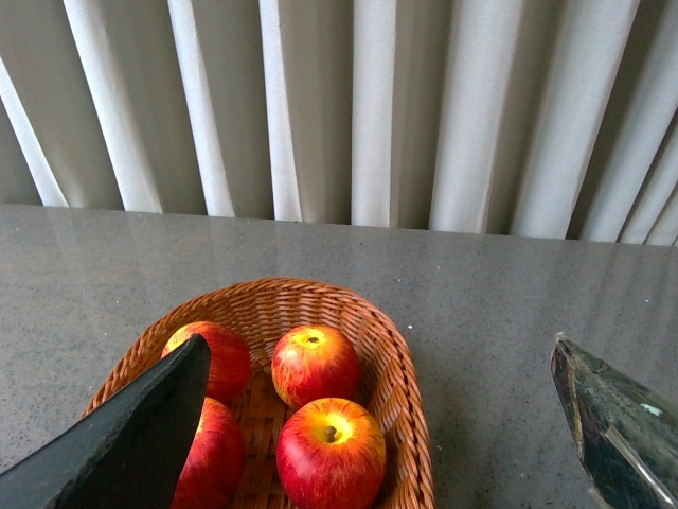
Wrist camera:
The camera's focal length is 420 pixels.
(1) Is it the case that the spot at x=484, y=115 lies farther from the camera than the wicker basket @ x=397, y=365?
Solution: Yep.
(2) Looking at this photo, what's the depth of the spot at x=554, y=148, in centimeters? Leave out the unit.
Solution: 57.7
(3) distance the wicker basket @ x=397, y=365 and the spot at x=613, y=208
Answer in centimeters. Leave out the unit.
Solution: 48.6
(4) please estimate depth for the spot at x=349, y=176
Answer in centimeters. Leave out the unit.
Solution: 68.6
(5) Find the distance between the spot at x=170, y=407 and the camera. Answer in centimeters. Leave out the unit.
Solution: 8.0
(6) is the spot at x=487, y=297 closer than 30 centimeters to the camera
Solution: Nope.
